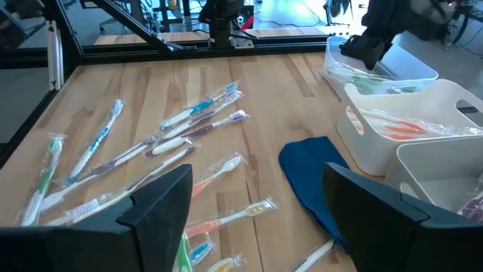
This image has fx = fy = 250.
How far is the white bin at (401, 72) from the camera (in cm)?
46.4
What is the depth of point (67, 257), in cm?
3.9
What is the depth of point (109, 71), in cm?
58.6
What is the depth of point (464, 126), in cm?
38.4
